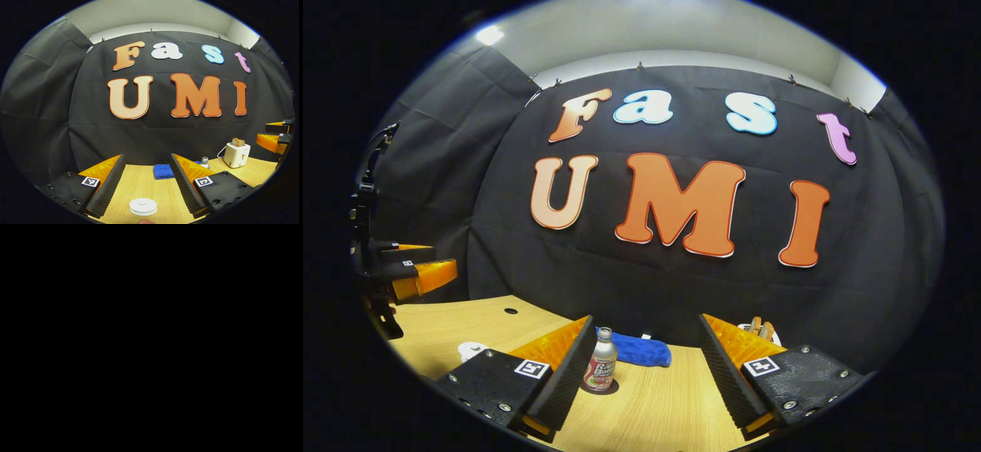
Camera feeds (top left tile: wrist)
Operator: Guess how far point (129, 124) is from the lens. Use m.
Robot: approx. 0.615 m
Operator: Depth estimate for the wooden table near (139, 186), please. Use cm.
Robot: approx. 35.2 cm
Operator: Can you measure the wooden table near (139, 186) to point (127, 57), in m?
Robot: approx. 0.954 m
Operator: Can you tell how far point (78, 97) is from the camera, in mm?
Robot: approx. 616 mm
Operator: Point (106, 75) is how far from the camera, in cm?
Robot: approx. 66.2 cm
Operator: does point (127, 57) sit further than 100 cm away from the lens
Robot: nope
